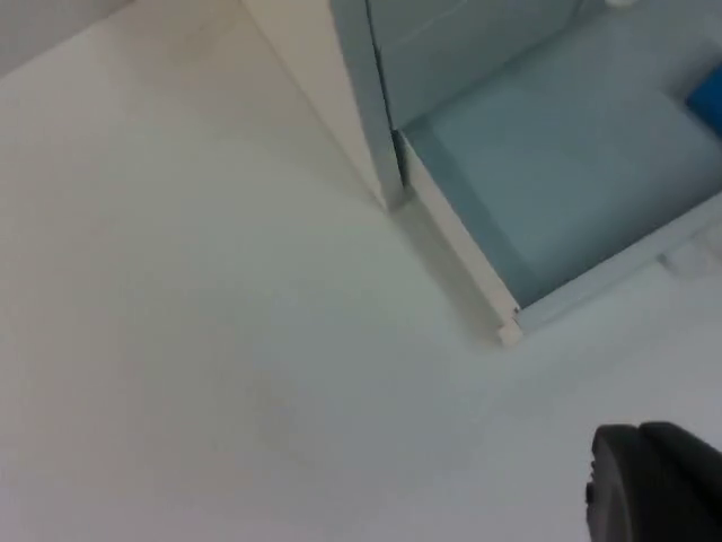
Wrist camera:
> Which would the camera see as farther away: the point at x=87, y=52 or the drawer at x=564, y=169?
point at x=87, y=52
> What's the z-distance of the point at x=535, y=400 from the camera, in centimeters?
43.7
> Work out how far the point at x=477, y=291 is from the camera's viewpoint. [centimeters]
46.4
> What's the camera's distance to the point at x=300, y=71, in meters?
0.472
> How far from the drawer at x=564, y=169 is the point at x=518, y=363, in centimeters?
13.6
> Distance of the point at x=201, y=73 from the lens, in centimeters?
55.4
